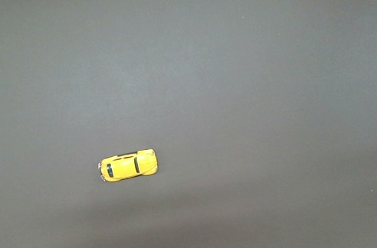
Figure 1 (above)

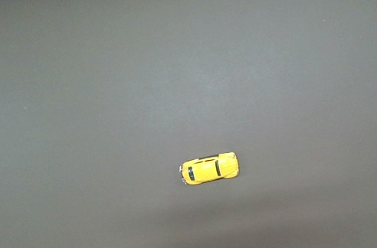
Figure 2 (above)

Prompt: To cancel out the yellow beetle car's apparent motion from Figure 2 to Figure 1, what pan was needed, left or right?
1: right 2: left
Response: 2

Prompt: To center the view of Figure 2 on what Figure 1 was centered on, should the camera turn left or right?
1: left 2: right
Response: 2

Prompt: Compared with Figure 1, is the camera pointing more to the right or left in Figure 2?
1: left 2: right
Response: 1

